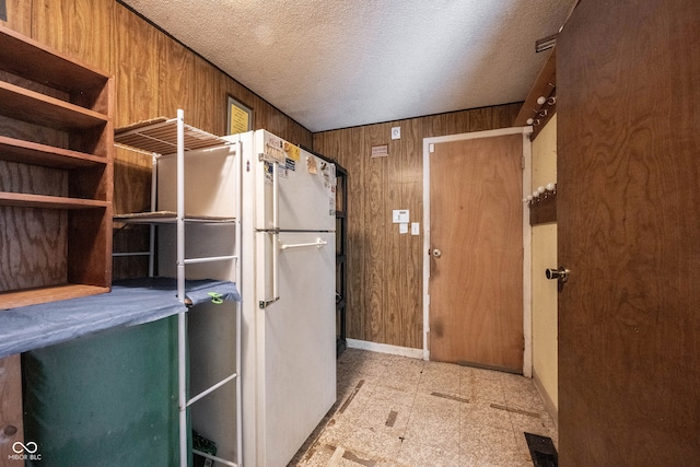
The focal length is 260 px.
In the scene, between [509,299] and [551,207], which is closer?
[551,207]

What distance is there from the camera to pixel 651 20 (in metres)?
0.63

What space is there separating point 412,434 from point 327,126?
2663 mm

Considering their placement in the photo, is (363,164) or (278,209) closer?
(278,209)

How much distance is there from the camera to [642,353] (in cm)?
66

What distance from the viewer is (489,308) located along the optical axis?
2289mm

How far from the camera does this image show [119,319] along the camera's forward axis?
0.73m

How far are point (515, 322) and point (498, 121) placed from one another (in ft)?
5.67

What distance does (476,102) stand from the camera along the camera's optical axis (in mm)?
2223

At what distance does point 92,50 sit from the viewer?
1.18 metres

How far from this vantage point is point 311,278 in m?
1.49

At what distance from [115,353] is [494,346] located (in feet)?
8.32

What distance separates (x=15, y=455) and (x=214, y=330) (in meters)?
0.66

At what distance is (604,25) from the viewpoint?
781 millimetres

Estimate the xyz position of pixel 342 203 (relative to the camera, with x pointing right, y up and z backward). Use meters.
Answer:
(-0.07, 0.30, -2.66)

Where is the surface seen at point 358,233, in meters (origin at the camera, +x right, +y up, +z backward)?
(0.09, 0.00, -2.75)

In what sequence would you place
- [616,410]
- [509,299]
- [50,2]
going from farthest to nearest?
[509,299] > [50,2] > [616,410]

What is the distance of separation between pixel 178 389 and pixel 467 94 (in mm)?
2567

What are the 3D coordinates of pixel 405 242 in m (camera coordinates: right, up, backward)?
(0.54, -0.09, -2.57)

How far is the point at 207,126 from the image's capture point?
1.70 metres

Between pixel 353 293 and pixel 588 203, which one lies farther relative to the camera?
pixel 353 293

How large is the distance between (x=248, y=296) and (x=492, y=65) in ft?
6.72

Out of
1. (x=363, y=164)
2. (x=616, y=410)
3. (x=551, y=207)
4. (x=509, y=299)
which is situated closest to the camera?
(x=616, y=410)
